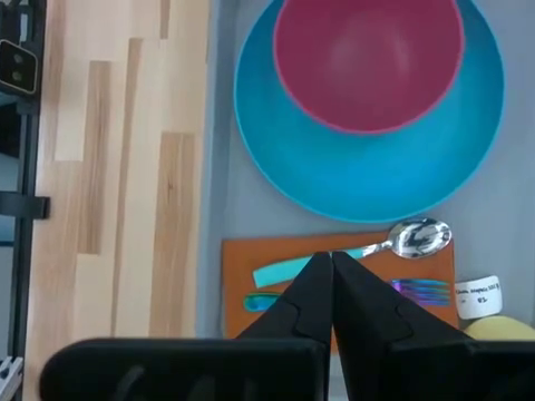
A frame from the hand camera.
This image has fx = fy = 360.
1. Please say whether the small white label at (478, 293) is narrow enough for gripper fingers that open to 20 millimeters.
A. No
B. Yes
A. No
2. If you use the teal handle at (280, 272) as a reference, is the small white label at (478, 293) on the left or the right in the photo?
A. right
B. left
A. right
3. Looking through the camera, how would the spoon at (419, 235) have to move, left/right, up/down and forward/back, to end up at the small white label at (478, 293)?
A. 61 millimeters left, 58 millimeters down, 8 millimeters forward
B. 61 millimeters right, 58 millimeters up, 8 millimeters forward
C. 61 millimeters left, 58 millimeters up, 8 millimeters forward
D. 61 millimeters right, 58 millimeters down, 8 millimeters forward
D. 61 millimeters right, 58 millimeters down, 8 millimeters forward
